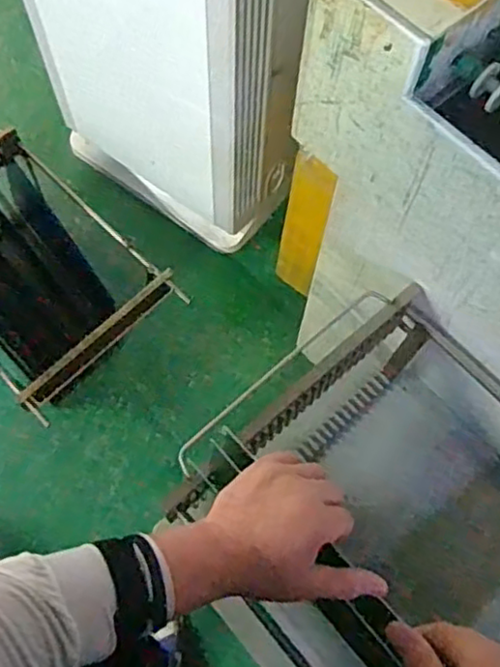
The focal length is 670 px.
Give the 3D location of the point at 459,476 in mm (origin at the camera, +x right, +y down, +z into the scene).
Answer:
(316, 212, 1040)

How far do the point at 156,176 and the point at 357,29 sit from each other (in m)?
1.10

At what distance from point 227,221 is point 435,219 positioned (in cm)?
90.7

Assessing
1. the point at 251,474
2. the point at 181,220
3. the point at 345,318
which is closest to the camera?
the point at 251,474

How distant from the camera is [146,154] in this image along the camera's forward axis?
1644 mm

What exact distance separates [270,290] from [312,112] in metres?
0.95

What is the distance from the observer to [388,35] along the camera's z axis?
0.61 meters

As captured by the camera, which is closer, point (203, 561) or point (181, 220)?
point (203, 561)

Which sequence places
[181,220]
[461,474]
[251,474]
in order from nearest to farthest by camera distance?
1. [251,474]
2. [461,474]
3. [181,220]

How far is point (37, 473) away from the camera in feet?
5.03

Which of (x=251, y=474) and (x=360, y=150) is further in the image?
(x=360, y=150)

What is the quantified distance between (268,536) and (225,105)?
886 mm

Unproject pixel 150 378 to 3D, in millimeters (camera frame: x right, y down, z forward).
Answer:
(-243, 105, 1612)

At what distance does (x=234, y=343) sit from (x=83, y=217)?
1.757ft

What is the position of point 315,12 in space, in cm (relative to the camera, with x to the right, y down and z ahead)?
(6.7, -33.1, 66.4)

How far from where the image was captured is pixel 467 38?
2.185ft

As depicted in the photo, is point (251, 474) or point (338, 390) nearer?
point (251, 474)

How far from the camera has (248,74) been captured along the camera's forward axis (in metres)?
1.15

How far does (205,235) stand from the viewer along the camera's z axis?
5.590 feet

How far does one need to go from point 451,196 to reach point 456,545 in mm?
572

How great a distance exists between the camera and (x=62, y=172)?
200.3 cm

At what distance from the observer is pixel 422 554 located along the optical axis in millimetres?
1033

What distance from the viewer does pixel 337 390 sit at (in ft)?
3.50
